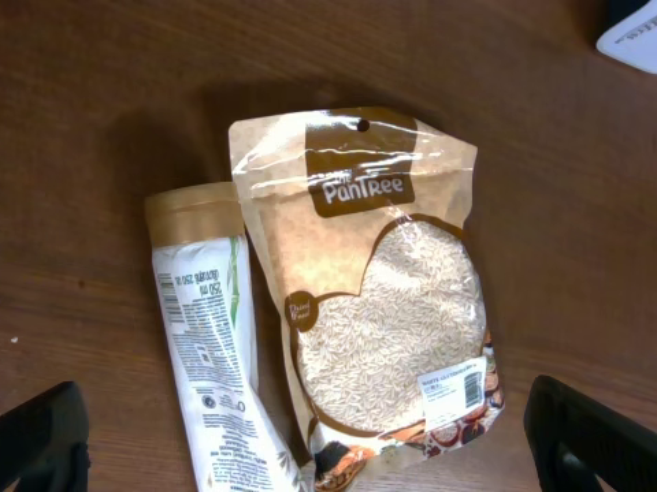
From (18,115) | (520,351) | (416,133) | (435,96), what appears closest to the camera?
(18,115)

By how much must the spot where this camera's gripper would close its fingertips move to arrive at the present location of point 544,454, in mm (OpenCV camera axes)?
(48, 8, -5)

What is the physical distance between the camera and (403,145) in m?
0.277

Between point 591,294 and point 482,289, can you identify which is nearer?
point 482,289

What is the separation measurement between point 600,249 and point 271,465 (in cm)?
30.4

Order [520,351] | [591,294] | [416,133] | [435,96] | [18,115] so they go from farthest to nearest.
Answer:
[591,294] > [520,351] > [435,96] > [416,133] > [18,115]

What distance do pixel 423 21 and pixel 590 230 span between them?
208 millimetres

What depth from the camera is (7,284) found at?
22.1 centimetres

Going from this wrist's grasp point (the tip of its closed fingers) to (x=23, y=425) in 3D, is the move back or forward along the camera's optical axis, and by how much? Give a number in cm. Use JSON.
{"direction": "back", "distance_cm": 2.3}

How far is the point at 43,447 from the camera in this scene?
7.8cm

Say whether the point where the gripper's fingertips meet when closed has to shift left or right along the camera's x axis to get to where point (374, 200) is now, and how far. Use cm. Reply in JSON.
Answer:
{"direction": "right", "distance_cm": 3.3}

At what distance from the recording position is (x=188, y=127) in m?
0.253

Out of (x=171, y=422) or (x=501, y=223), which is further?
(x=501, y=223)

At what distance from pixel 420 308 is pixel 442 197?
2.89 inches

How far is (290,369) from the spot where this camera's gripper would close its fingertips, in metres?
0.169

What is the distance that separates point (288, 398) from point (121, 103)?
0.650ft

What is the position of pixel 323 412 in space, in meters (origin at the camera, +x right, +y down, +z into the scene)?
(-0.003, 0.097, 0.259)

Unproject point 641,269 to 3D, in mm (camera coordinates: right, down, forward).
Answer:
(260, 20, 379)

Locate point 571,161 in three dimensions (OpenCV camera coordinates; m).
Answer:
(0.189, -0.066, 0.354)

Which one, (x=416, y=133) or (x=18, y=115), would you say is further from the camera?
(x=416, y=133)

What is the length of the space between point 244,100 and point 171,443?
205 mm

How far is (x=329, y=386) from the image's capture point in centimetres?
26.2

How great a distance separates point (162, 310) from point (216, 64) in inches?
5.76

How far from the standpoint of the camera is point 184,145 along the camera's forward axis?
0.253 m

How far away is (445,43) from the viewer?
0.315 metres

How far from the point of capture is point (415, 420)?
276mm

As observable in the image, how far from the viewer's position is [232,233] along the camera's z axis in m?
0.216
